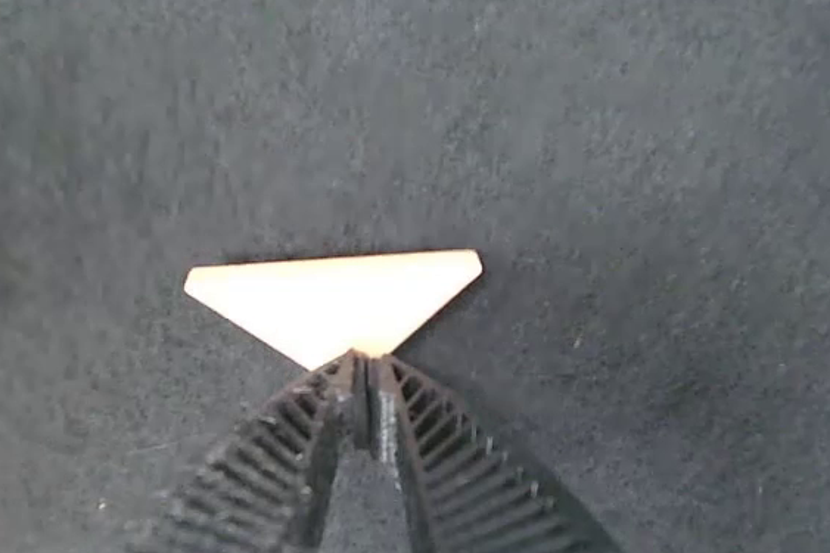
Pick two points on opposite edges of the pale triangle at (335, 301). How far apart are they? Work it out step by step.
Real size ~ 1.8 cm
Opposite edges: (332, 257), (339, 354)
Size in the image = sqrt((339 - 332)**2 + (354 - 257)**2) = 97 px
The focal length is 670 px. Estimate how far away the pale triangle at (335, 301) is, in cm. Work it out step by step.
Depth = focal length * real size / size in the image = 670 * 1.8 / 97 = 12.4 cm
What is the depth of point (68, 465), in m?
0.130
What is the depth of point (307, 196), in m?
0.111
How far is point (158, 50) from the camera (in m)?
0.103
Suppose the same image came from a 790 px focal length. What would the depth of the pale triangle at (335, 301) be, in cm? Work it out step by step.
Depth = focal length * real size / size in the image = 790 * 1.8 / 97 = 14.7 cm
